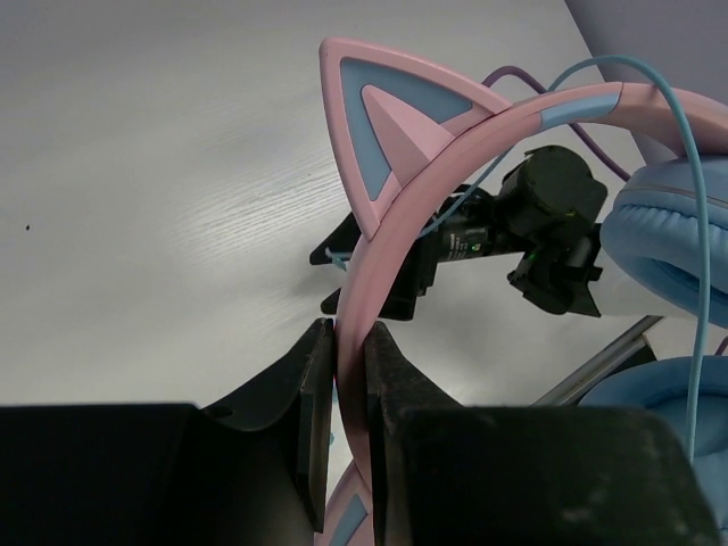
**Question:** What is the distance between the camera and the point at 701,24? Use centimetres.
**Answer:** 60.7

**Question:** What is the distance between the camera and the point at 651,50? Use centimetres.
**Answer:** 66.9

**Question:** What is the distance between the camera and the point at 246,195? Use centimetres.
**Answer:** 50.1

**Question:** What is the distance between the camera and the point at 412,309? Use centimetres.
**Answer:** 40.0

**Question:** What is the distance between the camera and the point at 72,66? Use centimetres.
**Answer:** 45.9

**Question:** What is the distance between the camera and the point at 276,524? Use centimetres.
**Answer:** 6.8

